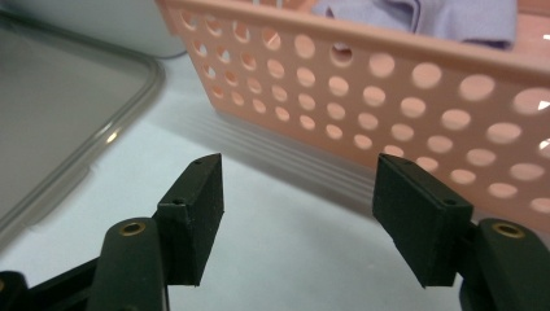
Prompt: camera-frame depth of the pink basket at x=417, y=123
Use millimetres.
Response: 111 millimetres from the camera.

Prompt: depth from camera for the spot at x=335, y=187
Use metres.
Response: I'd estimate 0.152 metres.

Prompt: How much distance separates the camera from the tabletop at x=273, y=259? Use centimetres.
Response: Close to 13.4 centimetres.

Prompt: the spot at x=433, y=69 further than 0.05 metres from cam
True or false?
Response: true

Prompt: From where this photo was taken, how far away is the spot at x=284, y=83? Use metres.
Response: Close to 0.133 metres.

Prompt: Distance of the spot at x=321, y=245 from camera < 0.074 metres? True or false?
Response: false

